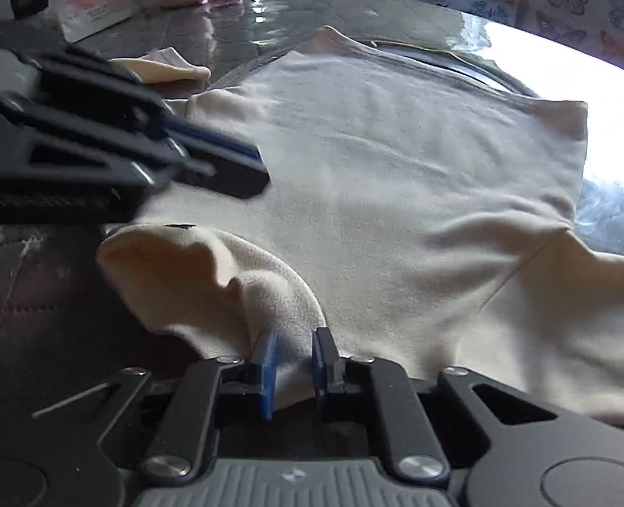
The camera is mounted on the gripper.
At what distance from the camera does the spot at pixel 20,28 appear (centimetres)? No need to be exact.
Around 15 centimetres.
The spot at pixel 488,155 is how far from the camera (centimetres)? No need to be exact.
About 29 centimetres from the camera.
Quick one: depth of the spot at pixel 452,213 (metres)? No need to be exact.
It's roughly 0.24 metres from the lens.
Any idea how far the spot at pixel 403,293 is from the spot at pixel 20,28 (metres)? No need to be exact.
Approximately 0.22 metres.
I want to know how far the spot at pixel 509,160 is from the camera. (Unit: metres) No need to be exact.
I'd say 0.28 metres.
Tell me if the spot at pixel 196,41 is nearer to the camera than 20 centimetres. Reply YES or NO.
NO.
